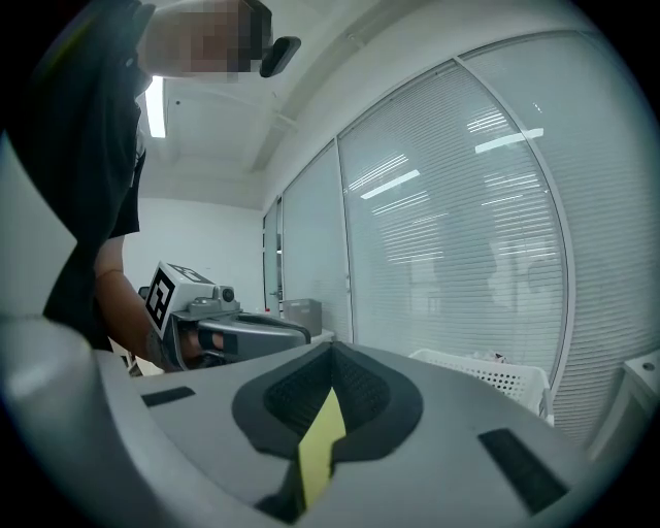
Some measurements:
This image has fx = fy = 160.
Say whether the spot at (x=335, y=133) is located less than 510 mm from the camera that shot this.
nope
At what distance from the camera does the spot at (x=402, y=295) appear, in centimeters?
74.5 cm
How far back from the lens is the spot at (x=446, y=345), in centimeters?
55.7 cm
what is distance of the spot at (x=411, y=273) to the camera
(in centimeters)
71.3 cm
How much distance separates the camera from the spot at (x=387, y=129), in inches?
30.7 in
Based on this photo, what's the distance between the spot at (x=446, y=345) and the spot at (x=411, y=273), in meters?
0.374 m
